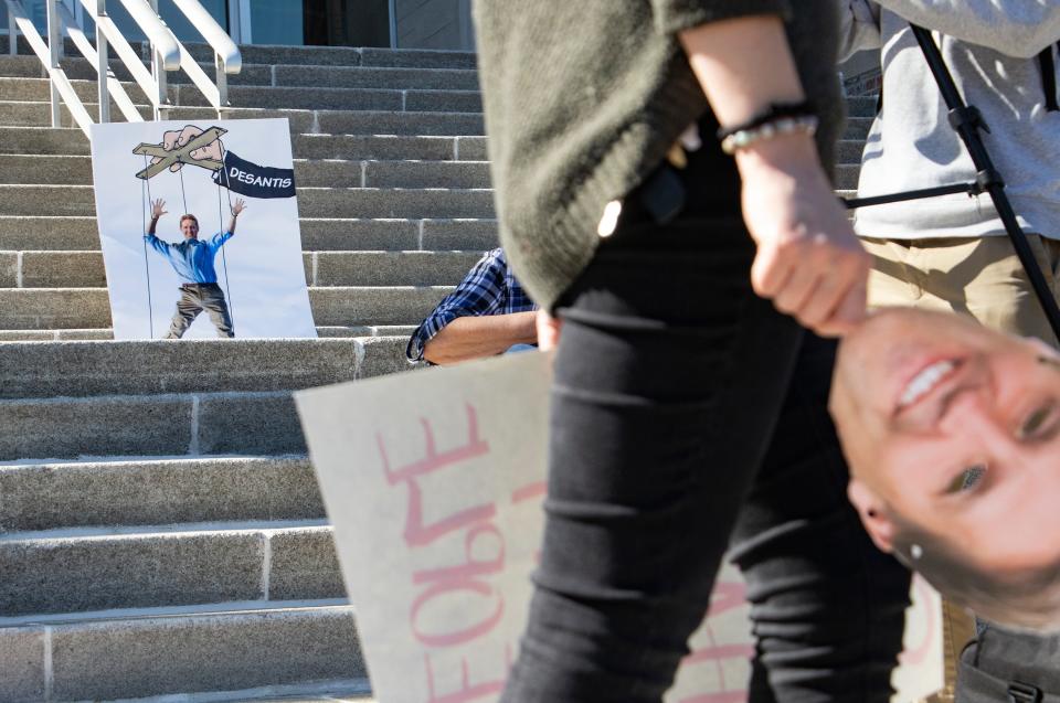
Okay, and how long is the beaded bracelet at (770,126)?
Answer: 0.2 feet
